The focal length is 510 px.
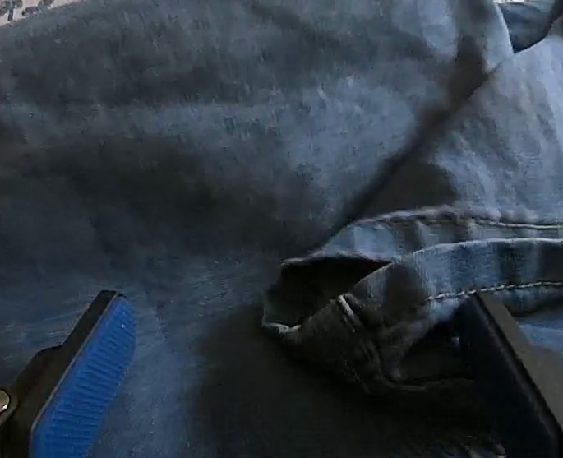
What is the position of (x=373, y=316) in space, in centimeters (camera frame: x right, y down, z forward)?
(2.0, 1.9, 11.0)

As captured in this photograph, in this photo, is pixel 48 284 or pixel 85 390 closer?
pixel 85 390

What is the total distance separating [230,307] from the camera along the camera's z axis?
132 millimetres

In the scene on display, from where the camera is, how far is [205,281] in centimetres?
13.5

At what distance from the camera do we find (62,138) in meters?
0.125

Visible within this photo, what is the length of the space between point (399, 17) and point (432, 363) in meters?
0.097

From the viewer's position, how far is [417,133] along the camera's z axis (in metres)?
0.142

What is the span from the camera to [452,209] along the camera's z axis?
12.0 centimetres

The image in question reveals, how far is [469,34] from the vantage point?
0.145 m

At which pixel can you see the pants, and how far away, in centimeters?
(160, 178), 13.0 centimeters

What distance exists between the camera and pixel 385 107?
0.462 feet

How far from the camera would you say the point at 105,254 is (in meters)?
0.131

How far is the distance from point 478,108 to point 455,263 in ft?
0.168

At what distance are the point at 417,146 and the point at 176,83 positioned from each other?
0.223 feet

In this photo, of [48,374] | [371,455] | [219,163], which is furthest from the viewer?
[219,163]

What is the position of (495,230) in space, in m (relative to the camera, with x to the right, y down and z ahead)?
(0.052, 0.001, 0.117)

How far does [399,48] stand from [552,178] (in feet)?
0.191

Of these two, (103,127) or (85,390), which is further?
(103,127)
